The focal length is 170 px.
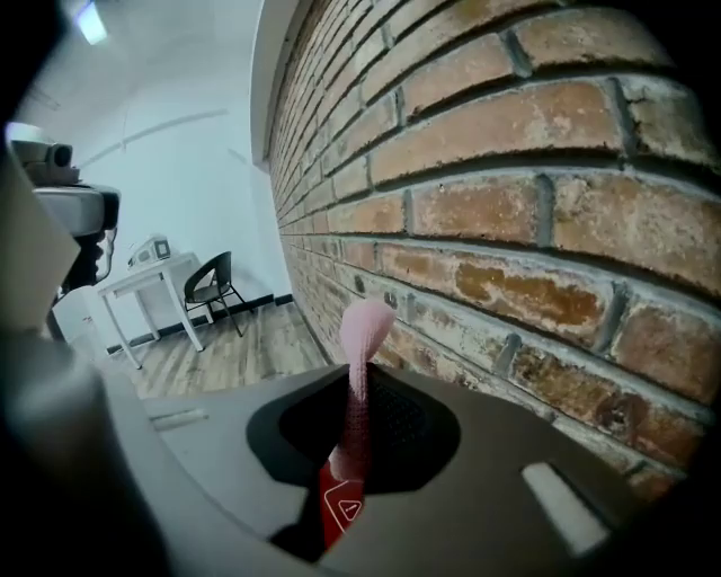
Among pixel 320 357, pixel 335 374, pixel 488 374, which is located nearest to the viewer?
pixel 335 374

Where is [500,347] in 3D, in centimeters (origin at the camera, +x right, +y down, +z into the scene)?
(11.9, 5.4, 11.6)

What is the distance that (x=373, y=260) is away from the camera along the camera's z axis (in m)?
0.253

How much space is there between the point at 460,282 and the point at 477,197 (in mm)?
72

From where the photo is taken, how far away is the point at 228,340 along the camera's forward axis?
1171 millimetres

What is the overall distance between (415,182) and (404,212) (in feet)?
0.111

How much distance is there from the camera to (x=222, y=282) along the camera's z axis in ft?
4.027

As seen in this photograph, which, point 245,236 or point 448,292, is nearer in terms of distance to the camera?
point 448,292

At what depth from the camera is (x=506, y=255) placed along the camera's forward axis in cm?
10.0

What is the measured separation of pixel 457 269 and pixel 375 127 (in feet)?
0.632

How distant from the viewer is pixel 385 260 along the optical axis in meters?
0.227

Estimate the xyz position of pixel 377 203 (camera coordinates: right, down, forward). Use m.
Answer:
(0.022, -0.104, 0.207)

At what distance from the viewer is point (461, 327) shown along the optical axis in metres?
0.148

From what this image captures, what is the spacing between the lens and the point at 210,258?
4.531 ft

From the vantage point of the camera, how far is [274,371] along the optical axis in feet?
2.866

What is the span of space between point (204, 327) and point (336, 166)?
2.078 meters

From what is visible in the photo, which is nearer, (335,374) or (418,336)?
(335,374)

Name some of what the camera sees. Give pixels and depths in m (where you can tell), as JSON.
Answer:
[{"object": "pink cloth", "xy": [362, 344], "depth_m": 0.105}, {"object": "red box", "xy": [338, 505]}]
